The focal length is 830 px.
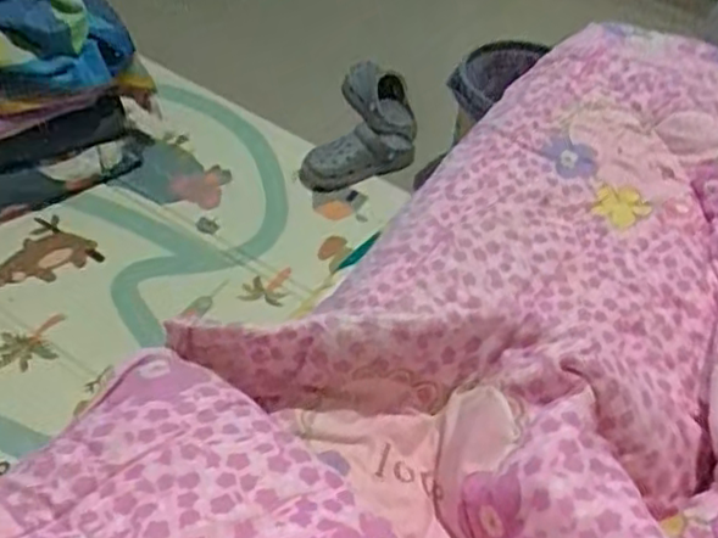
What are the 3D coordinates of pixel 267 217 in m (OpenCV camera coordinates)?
(-0.177, -0.100, 1.597)

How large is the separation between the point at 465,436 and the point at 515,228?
0.268 meters

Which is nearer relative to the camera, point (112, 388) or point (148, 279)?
point (112, 388)

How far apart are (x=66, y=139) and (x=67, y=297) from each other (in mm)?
297

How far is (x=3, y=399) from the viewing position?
1271 mm

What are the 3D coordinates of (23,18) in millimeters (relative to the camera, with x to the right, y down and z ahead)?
(-533, -398, 1309)

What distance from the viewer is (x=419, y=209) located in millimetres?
843

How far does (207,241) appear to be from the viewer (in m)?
1.504

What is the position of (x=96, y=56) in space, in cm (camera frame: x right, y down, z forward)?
(-45.7, -37.1, 143.8)

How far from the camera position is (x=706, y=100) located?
96.5 centimetres

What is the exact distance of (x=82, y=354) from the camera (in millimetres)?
1368

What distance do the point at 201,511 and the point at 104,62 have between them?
3.750 feet

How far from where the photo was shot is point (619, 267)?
2.615 ft

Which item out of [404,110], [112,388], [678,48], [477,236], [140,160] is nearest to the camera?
[112,388]

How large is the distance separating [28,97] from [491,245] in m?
0.902

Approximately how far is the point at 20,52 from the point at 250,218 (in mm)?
488

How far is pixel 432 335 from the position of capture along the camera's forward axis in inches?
24.86

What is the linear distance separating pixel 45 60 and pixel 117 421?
0.981 metres

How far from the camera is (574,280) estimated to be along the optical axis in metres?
0.777

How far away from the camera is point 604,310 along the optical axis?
755 mm

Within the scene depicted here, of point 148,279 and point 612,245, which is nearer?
point 612,245

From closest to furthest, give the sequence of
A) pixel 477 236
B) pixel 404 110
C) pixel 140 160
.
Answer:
1. pixel 477 236
2. pixel 140 160
3. pixel 404 110

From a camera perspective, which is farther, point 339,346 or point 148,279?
point 148,279
